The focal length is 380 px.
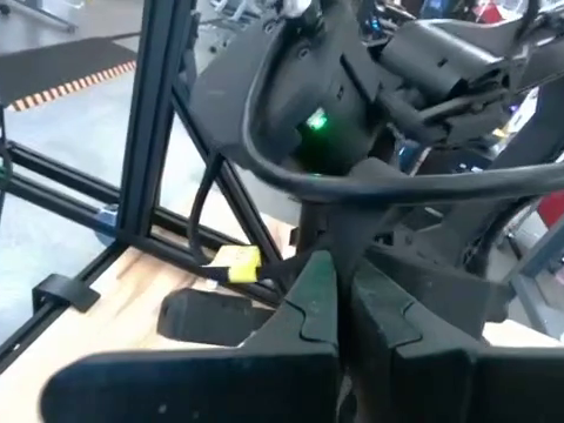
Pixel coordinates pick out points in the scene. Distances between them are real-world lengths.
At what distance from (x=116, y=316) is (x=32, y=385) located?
0.095 meters

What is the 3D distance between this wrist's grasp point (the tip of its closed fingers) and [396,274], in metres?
0.041

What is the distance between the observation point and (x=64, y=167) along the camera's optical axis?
1.810 feet

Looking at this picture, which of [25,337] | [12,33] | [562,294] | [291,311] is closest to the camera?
[291,311]

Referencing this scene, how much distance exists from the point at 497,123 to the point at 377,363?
178 millimetres

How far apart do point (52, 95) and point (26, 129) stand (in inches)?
17.73

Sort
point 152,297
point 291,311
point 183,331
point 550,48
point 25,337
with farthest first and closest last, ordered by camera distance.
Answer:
point 152,297 > point 25,337 > point 550,48 > point 183,331 > point 291,311

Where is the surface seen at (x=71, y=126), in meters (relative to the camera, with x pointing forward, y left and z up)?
(2.107, 1.137, 0.461)

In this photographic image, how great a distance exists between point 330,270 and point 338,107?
8.8 centimetres

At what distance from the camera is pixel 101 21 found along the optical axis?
11.844ft

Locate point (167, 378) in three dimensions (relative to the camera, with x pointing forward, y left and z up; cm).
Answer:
(3.6, 1.1, -1.5)

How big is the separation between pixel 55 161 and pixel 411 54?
1.726 feet

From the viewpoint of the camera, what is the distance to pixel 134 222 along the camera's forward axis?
0.480 m

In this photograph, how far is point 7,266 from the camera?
50.43 inches

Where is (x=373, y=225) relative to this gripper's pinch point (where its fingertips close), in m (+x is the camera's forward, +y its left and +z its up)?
(-0.014, -0.007, 0.015)

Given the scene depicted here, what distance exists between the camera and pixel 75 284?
1.374 feet

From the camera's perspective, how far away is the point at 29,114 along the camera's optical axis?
6.760 ft

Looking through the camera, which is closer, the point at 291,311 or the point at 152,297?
the point at 291,311

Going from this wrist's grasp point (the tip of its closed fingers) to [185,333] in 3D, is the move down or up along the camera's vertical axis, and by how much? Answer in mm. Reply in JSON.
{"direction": "down", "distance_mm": 29}

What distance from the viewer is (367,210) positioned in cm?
9.6

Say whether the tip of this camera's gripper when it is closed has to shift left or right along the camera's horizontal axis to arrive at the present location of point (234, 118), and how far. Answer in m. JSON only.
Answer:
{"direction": "left", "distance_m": 0.034}

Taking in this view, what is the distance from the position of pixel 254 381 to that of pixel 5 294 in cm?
145.6

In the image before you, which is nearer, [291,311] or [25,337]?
[291,311]

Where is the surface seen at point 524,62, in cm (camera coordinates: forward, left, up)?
(20.9, -13.9, 8.5)

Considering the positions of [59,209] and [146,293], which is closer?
[146,293]

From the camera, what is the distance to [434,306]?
13.5 centimetres

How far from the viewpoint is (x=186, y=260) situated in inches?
19.38
